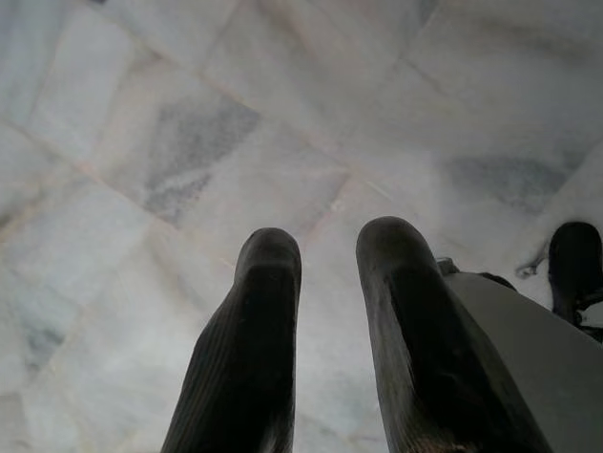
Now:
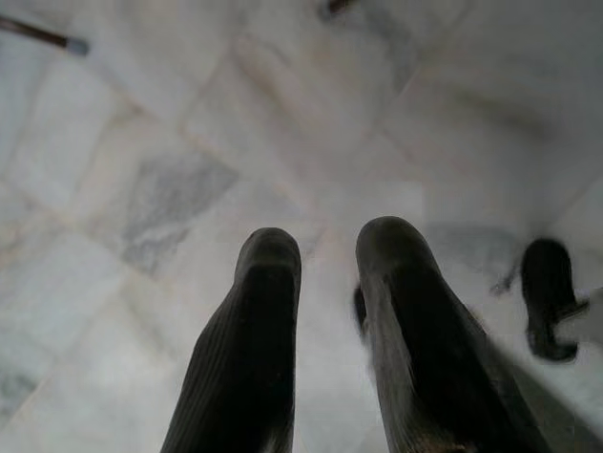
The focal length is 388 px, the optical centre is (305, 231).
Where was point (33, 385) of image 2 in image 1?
[61, 339]
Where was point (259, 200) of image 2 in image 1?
[281, 141]
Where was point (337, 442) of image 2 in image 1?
[366, 387]
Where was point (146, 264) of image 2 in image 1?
[169, 212]
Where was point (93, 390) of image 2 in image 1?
[119, 342]
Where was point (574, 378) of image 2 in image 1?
out of view
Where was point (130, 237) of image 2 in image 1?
[152, 185]
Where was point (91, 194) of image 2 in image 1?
[112, 144]
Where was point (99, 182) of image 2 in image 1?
[120, 130]
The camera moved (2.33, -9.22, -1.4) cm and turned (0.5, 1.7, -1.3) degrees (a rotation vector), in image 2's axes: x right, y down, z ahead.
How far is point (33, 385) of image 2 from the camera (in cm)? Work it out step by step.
Same point in image 1: (61, 339)
Lens distortion: small
With the camera's turn undone = (61, 339) rotated by (-0.5, -1.7, 1.3) degrees = (41, 339)
Parallax in y = 339 − 385 = -46 px
Pixels from centre = 339 − 231 = 108 px
Depth = (focal length × move down − pixels from centre × move ahead) ÷ parallax = (388 × (-9.22) − 108 × (-1.4)) ÷ (-46) = (-3577.36 − (-151.2)) ÷ (-46) = -3426.16 ÷ (-46) = 74.5 cm
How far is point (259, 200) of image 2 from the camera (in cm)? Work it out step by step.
Same point in image 1: (281, 141)
Lens distortion: small
With the camera's turn undone = (281, 141) rotated by (-0.5, -1.7, 1.3) degrees = (271, 144)
Parallax in y = 144 − 200 = -56 px
Pixels from centre = 144 − 231 = -87 px
Depth = (focal length × move down − pixels from centre × move ahead) ÷ parallax = (388 × (-9.22) − (-87) × (-1.4)) ÷ (-56) = (-3577.36 − 121.8) ÷ (-56) = -3699.16 ÷ (-56) = 66.1 cm
